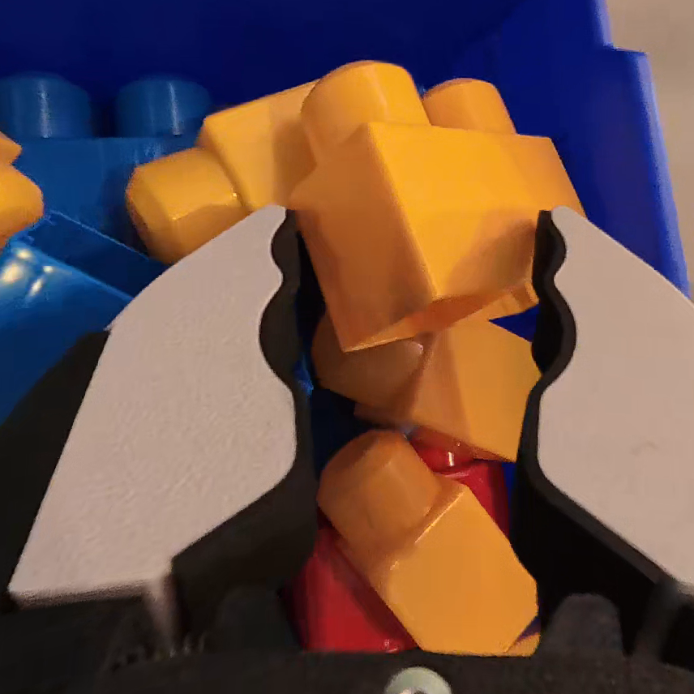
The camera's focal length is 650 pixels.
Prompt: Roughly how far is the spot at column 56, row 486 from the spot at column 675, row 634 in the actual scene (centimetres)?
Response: 6.5 cm

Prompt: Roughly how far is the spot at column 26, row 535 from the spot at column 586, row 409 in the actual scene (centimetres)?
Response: 6.3 cm

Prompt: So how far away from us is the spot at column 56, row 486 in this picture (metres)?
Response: 0.077 m

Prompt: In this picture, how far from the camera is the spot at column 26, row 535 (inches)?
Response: 2.9 in

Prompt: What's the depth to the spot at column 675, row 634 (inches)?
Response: 2.5 in

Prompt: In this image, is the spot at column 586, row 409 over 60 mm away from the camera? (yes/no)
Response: yes

